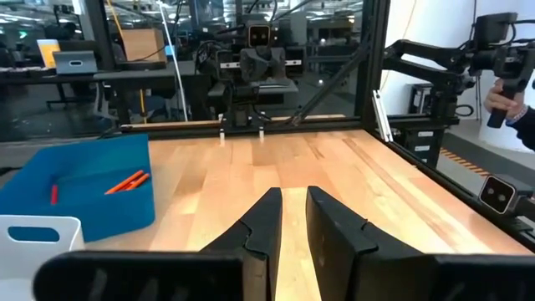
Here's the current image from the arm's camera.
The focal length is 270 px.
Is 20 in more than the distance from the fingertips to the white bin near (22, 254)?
Yes.
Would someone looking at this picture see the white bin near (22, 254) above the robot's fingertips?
No.
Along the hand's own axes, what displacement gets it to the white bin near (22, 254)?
Left by 11.6 in / down by 6.3 in / forward by 6.0 in.
